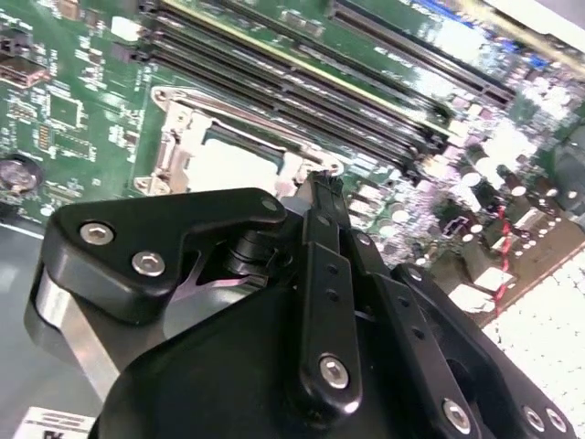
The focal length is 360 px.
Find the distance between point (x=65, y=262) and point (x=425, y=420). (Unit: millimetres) About 72 mm.
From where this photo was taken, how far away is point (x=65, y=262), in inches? Approximately 3 in.
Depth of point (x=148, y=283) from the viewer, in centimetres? Point (x=148, y=283) sits about 7 cm away.
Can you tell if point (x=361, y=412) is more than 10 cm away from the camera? no
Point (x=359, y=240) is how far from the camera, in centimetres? That's 12 cm.
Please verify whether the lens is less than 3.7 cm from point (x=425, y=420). no
